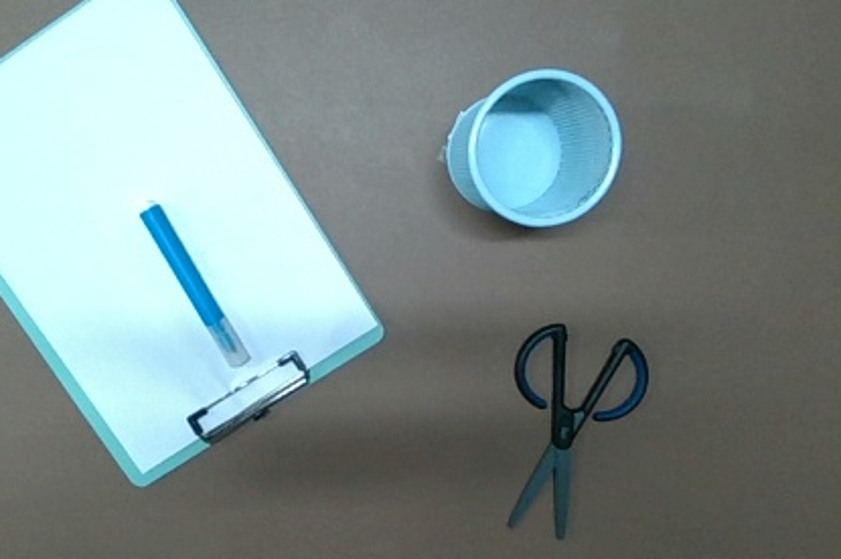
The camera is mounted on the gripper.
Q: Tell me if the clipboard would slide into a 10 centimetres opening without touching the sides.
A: no
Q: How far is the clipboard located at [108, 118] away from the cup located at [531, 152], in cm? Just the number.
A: 29.7
